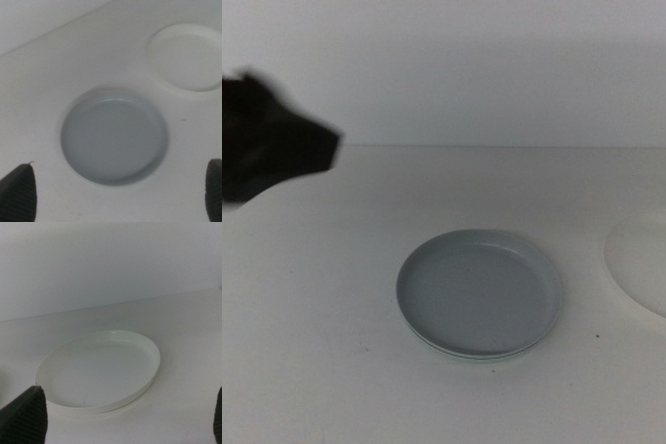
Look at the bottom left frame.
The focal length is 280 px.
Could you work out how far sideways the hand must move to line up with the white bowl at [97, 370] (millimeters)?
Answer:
Something like 33 mm to the left.
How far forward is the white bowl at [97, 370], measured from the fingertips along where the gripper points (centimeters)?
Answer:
Around 27.3 cm to go.
